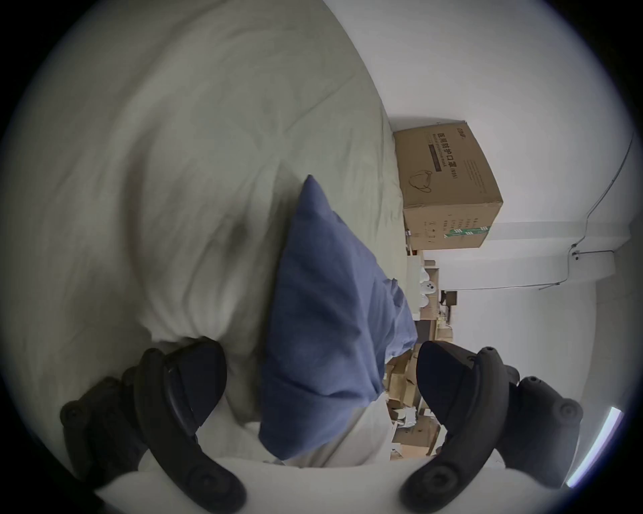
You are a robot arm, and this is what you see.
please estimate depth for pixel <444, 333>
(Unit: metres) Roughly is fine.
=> Maybe 2.1 meters.
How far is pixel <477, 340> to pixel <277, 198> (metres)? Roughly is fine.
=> Approximately 3.4 meters.
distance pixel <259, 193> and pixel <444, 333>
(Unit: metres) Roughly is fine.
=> I'd say 2.8 meters.
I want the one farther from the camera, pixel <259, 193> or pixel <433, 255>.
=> It would be pixel <433, 255>.
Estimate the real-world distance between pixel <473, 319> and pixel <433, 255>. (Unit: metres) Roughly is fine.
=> 1.3 meters
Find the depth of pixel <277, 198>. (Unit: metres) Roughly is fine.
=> 0.1 meters or so.
